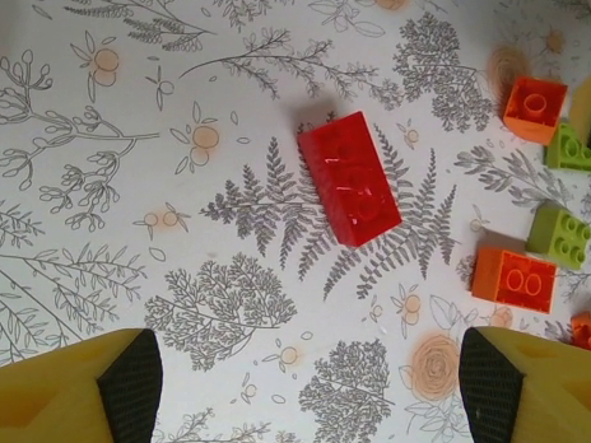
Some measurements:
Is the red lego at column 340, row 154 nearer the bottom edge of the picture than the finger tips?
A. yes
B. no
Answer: B
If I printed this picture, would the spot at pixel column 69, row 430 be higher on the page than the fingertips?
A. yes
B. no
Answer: B
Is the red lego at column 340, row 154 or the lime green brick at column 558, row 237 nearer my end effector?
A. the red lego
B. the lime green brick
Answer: A
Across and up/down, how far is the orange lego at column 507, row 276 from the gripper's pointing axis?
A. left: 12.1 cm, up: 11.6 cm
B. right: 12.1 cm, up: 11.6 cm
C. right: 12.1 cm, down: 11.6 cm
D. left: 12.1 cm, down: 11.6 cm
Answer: C
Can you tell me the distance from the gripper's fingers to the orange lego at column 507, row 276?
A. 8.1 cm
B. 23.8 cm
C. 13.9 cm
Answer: B
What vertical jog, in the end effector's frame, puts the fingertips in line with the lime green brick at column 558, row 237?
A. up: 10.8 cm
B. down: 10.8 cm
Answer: B
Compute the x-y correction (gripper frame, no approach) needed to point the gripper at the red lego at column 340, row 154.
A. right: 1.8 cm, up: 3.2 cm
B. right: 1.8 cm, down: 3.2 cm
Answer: B
